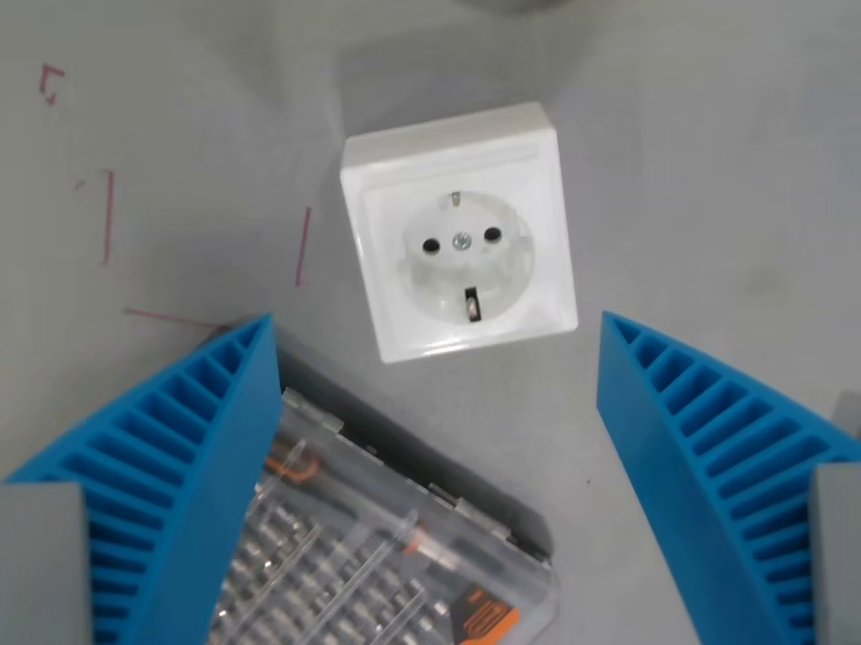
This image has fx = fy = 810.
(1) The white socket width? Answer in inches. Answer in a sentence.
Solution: The white socket has a width of 2.3 in.
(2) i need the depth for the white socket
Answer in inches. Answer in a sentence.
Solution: The photo places the white socket at a depth of 9.2 in.
